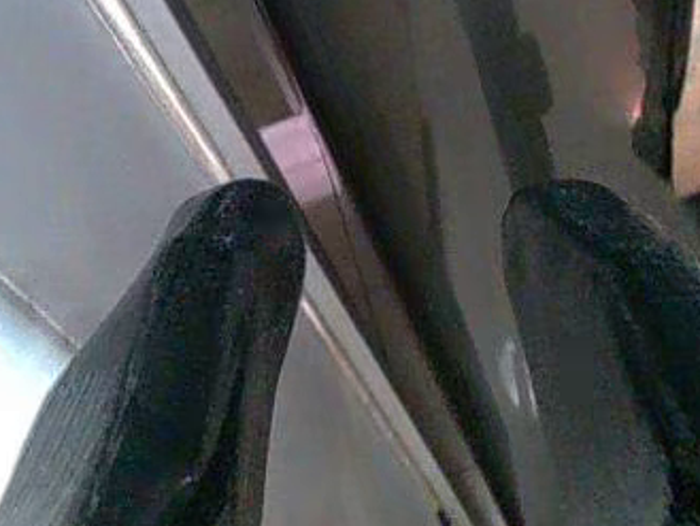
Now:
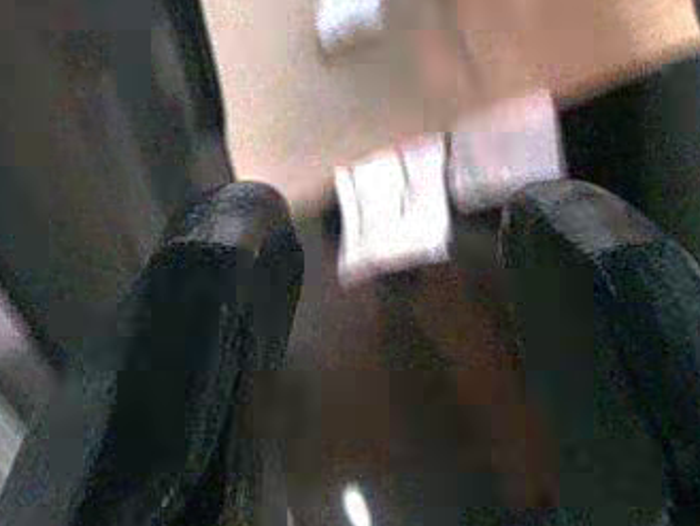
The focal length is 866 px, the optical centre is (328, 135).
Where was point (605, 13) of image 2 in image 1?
out of view
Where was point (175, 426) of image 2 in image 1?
on the gripper
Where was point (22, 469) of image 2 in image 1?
on the gripper
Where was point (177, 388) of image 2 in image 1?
on the gripper
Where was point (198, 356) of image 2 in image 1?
on the gripper
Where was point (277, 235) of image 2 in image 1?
on the gripper
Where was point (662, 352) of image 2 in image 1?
on the gripper
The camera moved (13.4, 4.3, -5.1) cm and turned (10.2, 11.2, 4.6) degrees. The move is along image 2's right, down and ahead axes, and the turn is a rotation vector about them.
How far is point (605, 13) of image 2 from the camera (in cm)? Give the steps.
Same point in image 1: out of view, so can't triangulate
Depth ≈ 51.5 cm
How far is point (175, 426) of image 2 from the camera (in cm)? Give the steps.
Same point in image 1: it moves with the camera, so can't triangulate
Depth ≈ 6.1 cm
